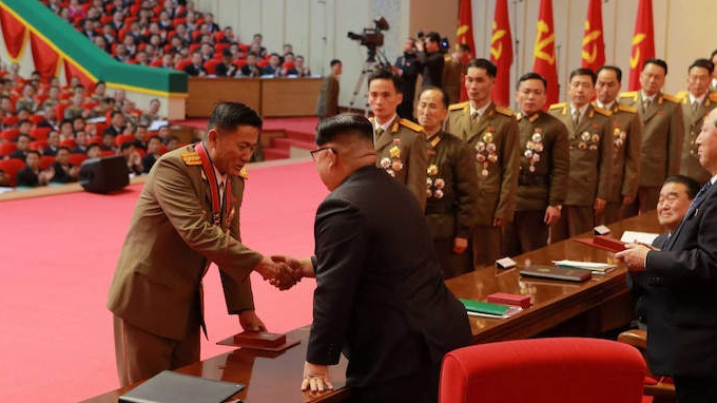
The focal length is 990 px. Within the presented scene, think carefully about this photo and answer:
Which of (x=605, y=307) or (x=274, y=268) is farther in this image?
(x=605, y=307)

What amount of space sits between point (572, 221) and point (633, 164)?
472mm

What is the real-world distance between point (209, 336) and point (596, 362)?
2785mm

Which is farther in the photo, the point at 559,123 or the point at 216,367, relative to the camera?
the point at 559,123

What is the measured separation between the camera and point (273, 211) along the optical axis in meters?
7.09

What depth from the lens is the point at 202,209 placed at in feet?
9.01

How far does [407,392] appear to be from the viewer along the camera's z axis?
7.37 ft

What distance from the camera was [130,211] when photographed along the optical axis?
699cm

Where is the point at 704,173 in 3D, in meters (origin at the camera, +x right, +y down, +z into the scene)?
(2.15, -0.17, 6.14)

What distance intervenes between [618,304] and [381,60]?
29.9ft

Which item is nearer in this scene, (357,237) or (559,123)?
(357,237)

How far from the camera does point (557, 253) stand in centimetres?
387

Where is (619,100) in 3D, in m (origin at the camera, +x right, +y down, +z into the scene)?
(1.58, -0.61, 6.00)

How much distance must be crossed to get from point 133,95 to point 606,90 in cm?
854

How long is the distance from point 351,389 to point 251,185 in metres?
5.90

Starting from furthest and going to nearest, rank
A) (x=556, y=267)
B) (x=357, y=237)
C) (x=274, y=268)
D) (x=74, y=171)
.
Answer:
(x=74, y=171), (x=556, y=267), (x=274, y=268), (x=357, y=237)

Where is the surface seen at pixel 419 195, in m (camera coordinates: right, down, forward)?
(0.24, -0.02, 3.88)

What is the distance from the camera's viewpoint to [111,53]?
47.6 feet

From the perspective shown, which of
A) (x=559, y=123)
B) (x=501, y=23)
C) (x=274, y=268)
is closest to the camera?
(x=274, y=268)

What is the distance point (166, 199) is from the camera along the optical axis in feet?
8.73

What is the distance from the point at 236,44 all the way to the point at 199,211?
12072 millimetres

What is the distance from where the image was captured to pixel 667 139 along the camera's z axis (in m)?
5.81

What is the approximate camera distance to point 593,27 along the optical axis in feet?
33.3
